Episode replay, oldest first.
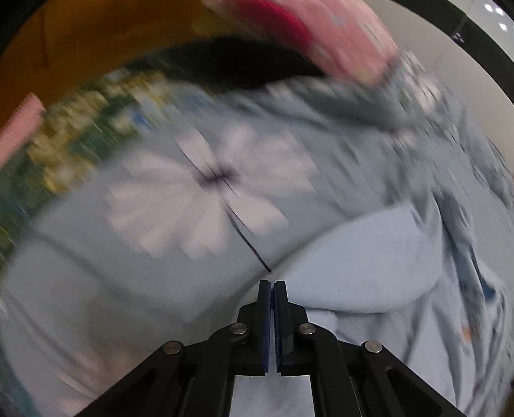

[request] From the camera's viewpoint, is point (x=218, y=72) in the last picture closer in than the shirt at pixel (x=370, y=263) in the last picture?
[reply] no
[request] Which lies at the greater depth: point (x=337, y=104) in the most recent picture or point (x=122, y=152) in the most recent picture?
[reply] point (x=337, y=104) in the most recent picture
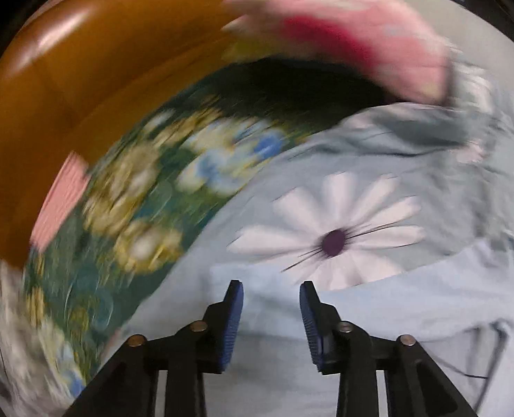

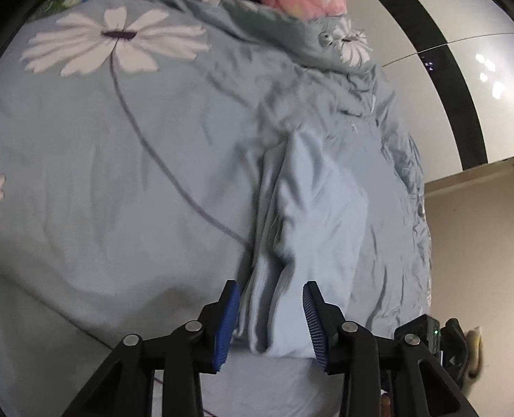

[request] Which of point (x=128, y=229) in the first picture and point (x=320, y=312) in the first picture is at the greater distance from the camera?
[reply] point (x=128, y=229) in the first picture
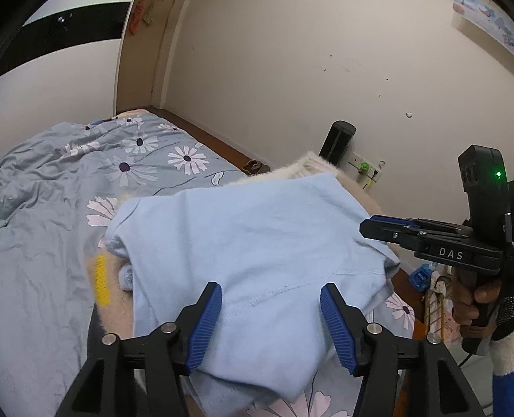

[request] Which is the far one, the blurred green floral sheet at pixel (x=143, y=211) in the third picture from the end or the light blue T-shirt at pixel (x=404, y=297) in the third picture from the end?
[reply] the blurred green floral sheet
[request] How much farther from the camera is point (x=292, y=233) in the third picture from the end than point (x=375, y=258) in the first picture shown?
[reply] 1.7 inches
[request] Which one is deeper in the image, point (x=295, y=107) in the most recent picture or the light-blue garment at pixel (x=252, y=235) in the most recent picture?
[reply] point (x=295, y=107) in the most recent picture
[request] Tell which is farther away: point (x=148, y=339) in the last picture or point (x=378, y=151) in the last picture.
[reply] point (x=378, y=151) in the last picture
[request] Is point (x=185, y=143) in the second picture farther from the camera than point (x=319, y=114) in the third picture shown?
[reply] yes
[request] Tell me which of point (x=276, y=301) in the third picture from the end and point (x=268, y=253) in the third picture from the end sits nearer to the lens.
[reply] point (x=276, y=301) in the third picture from the end
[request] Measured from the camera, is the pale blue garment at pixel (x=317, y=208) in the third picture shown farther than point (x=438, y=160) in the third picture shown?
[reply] no
